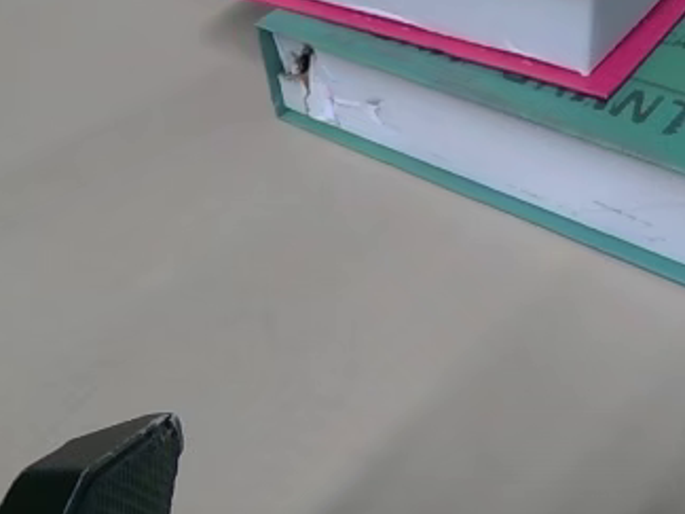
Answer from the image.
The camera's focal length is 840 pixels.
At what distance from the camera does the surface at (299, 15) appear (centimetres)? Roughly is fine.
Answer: Roughly 26 centimetres from the viewpoint.
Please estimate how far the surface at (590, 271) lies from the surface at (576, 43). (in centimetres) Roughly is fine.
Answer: Best guess: 6 centimetres.
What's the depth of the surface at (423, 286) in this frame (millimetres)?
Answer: I'd estimate 214 millimetres.
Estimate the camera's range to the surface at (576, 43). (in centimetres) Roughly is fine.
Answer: It's 21 centimetres away.
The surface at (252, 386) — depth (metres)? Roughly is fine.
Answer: It's roughly 0.20 metres from the lens.
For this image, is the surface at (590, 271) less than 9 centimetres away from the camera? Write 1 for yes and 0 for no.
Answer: 0
